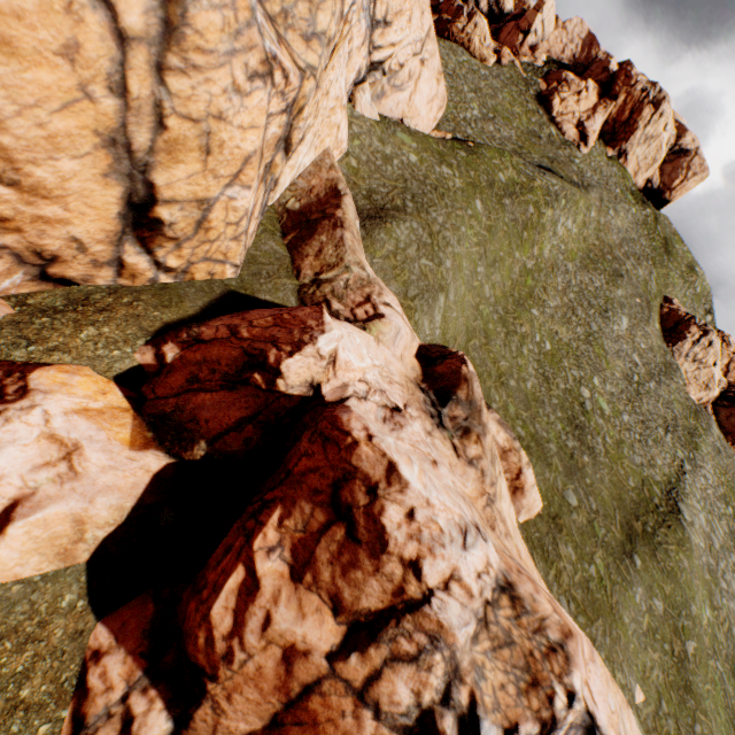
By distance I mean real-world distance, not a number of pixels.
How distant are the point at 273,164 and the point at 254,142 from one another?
2916 mm

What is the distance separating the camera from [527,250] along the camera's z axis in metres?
36.6

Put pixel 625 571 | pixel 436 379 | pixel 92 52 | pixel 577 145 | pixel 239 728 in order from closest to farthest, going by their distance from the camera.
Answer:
pixel 92 52
pixel 239 728
pixel 436 379
pixel 625 571
pixel 577 145

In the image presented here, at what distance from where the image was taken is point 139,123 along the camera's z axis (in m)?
9.31

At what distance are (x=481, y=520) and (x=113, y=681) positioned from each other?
1220cm

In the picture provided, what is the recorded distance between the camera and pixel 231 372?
1271cm

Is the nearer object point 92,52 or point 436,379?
point 92,52

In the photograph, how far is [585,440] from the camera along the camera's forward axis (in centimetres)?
3111

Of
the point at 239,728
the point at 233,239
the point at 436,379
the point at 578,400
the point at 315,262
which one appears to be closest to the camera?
the point at 239,728

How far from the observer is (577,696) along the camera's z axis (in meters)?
9.73

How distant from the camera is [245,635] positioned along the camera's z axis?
865cm

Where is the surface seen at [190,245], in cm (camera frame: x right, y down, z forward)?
(-676, -466, 1399)

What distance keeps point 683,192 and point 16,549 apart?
97309mm

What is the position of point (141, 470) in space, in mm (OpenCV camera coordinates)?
(-6611, 3011, 10766)

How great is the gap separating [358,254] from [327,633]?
57.0 feet

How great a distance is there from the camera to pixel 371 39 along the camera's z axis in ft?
75.8

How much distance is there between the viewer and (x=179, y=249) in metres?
13.9

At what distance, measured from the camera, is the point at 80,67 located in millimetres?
7738

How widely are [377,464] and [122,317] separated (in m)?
10.5

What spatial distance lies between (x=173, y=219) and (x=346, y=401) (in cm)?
864

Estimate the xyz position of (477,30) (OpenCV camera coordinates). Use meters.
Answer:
(17.98, -55.26, 60.25)

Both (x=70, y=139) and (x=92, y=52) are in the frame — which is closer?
(x=92, y=52)

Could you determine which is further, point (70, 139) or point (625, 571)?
point (625, 571)
